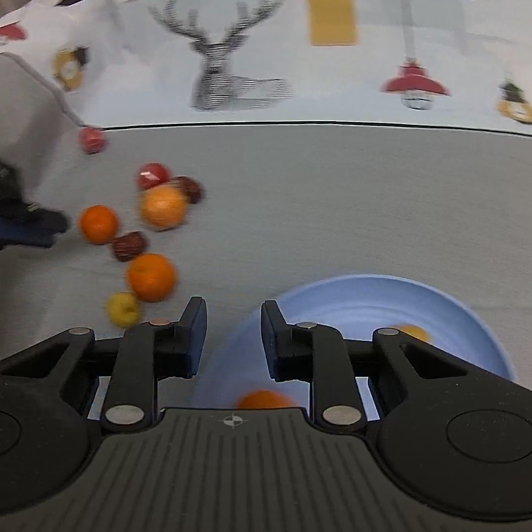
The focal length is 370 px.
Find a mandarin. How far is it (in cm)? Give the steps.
Position in the image: (98, 223)
Opposite edges: (92, 206), (105, 244)
Span in pixels = sqrt((105 - 92)^2 + (244 - 206)^2) = 40 px
Physical span ≈ 3.7 cm
Distance from the camera = focal length * physical span / span in pixels = 370 * 3.7 / 40 = 34.2 cm
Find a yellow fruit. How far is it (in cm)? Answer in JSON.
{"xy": [123, 309], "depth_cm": 26.1}
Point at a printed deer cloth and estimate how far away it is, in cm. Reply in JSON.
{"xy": [237, 53], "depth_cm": 45.4}
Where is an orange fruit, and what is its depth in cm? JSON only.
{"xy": [262, 399], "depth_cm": 19.1}
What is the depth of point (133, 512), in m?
0.04
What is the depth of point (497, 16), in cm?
32.8
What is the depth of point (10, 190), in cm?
19.9
